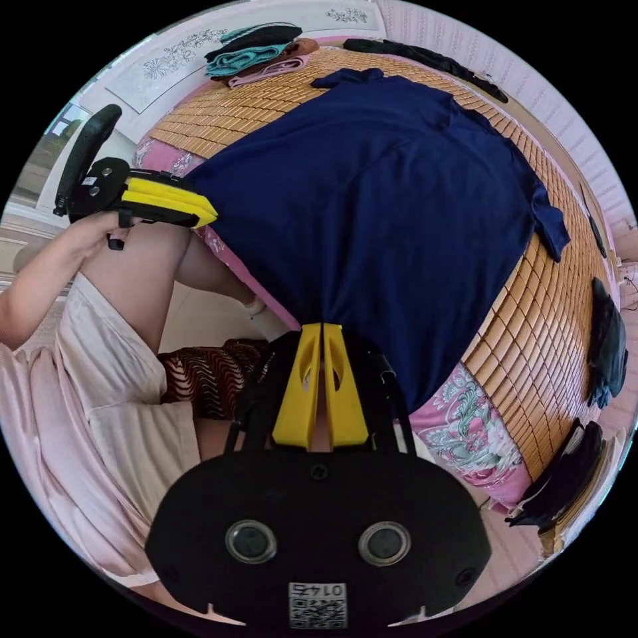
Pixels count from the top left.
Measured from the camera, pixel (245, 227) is 21 cm away.
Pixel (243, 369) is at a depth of 42 cm.
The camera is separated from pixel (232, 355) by 45 cm.
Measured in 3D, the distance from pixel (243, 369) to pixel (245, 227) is 32 cm.
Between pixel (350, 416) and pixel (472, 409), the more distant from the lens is pixel (472, 409).
